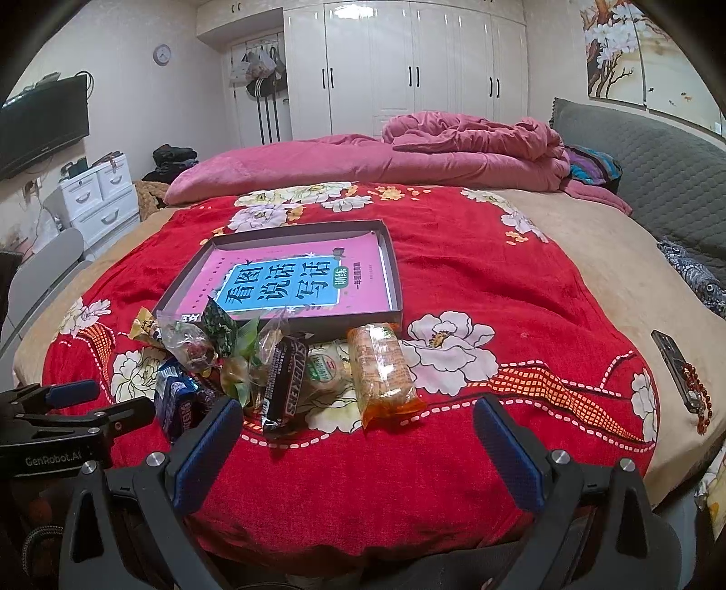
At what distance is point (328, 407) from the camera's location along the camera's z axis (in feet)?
0.720

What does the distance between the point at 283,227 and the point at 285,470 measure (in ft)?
1.218

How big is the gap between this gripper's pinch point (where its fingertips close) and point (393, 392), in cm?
7.3

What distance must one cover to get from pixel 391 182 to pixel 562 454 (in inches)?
31.48

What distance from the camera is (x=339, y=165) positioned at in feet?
2.324

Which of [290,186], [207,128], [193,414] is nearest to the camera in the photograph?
[193,414]

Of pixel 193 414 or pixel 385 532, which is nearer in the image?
pixel 385 532

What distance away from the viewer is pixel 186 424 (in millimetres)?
189

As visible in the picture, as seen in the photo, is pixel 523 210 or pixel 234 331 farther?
pixel 523 210

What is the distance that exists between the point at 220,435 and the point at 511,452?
10.1 centimetres

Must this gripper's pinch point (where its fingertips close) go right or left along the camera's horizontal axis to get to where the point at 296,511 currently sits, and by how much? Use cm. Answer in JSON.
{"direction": "left", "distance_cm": 4.5}

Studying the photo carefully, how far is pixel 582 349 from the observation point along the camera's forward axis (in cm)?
22.5

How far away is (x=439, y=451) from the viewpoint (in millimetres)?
180

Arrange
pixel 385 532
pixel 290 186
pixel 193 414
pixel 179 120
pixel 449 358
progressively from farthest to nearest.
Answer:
pixel 179 120 → pixel 290 186 → pixel 449 358 → pixel 193 414 → pixel 385 532

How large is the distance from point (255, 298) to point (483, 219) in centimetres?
42.1

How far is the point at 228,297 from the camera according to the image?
1.127 ft

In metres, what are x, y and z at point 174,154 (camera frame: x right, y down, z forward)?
(-1.514, -1.329, 1.601)

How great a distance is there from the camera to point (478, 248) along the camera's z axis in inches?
15.21

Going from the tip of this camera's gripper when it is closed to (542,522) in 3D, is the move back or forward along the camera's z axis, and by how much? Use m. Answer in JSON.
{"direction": "back", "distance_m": 0.088}

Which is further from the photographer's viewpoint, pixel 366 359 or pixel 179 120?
pixel 179 120

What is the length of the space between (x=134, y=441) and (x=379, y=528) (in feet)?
0.777

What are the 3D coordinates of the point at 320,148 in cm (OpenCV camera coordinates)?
(-12.5, -53.9, 76.0)

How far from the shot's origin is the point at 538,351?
233mm

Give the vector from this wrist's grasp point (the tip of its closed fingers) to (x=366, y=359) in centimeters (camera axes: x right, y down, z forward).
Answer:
(0.4, -0.3, 9.3)

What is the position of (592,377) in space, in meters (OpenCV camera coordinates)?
(0.226, 0.058, 0.196)

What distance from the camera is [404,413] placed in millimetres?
202

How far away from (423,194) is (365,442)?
548 mm
